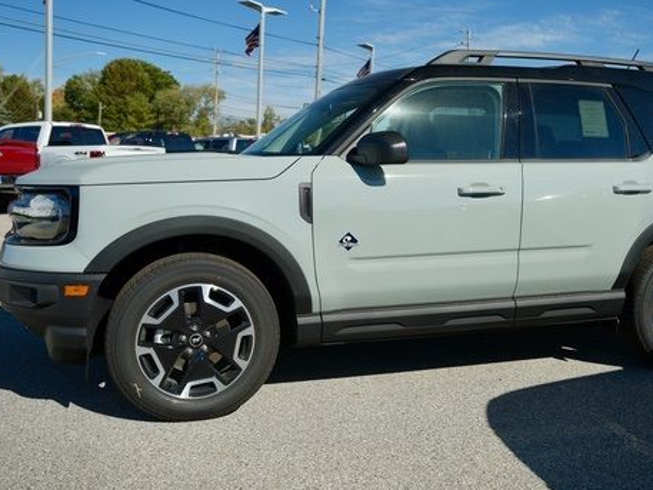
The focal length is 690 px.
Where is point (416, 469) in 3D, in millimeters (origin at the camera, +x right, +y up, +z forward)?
(393, -972, 3033)

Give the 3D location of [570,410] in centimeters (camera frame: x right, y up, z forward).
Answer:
(131, -89, 366)

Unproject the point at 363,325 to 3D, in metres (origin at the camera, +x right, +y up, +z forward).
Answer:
(0.20, -0.43, 3.71)

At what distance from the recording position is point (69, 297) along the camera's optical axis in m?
3.38

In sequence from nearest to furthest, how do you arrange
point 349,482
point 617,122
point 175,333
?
point 349,482
point 175,333
point 617,122

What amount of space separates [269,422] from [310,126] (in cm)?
175

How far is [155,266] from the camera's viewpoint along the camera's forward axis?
11.4ft

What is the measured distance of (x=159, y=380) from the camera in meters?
3.52

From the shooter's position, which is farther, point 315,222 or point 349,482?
point 315,222

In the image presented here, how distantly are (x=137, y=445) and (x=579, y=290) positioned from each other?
8.48ft

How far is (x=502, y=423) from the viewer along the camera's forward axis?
11.5 ft

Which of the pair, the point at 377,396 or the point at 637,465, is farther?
the point at 377,396

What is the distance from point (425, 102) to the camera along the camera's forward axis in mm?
3863

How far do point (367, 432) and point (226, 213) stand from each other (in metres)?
1.29

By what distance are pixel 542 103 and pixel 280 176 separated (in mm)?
1691

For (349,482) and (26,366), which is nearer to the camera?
(349,482)

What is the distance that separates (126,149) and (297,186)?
12.2m

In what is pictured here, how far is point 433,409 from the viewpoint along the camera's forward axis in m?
3.70

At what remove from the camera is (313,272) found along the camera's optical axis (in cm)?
362

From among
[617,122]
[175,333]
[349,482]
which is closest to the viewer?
[349,482]

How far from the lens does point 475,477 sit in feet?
9.64

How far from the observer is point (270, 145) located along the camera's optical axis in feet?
14.2

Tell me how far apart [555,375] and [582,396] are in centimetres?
39
